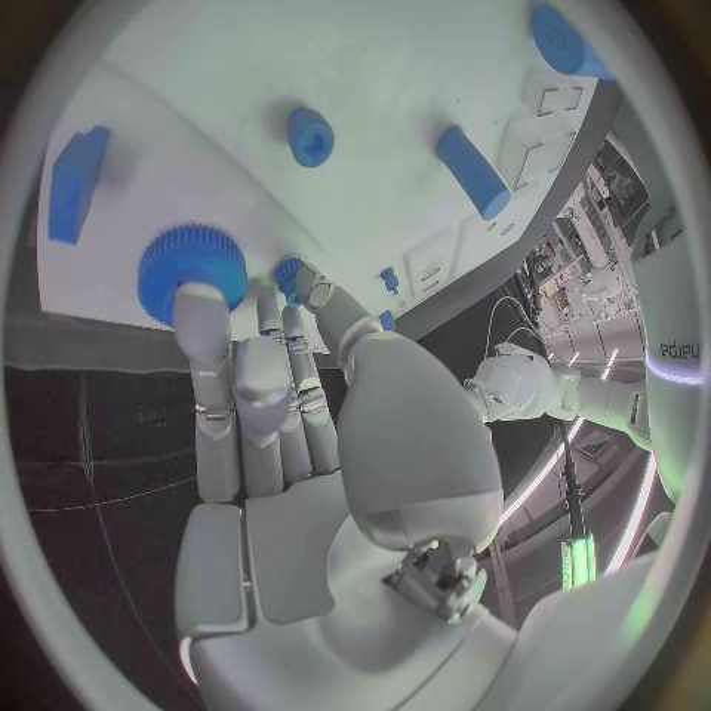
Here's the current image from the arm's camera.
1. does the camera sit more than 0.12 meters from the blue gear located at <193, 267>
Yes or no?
no
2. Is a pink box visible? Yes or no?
no
